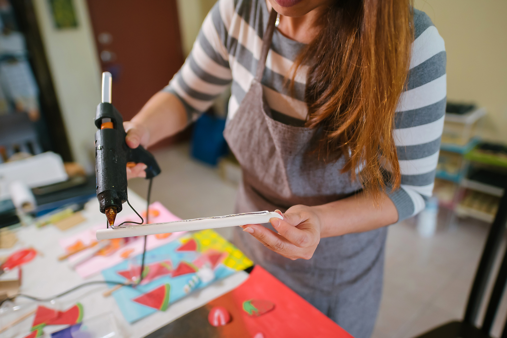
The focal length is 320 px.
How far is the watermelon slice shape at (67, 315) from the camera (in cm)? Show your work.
Endpoints: (47, 324), (83, 308)
Physical size ~ 7.7 cm
Apparent size = sqrt((83 - 47)**2 + (324 - 308)**2) = 39 px
Distance from the camera = focal length * physical size / apparent size = 320 * 7.7 / 39 = 63.2 cm
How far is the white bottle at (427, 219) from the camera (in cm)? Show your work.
Endpoints: (432, 196), (427, 237)
Physical size ~ 26.6 cm
Apparent size = sqrt((432 - 427)**2 + (237 - 196)**2) = 41 px
Distance from the camera = focal length * physical size / apparent size = 320 * 26.6 / 41 = 207.6 cm
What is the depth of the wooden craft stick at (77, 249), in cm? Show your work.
Endpoints: (58, 259), (97, 242)
Physical size ~ 10.9 cm
Apparent size = sqrt((97 - 58)**2 + (259 - 242)**2) = 43 px
Distance from the camera = focal length * physical size / apparent size = 320 * 10.9 / 43 = 81.1 cm
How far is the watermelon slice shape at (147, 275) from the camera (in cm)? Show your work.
Endpoints: (117, 273), (171, 266)
Physical size ~ 12.5 cm
Apparent size = sqrt((171 - 117)**2 + (273 - 266)**2) = 54 px
Distance from the camera = focal length * physical size / apparent size = 320 * 12.5 / 54 = 74.1 cm
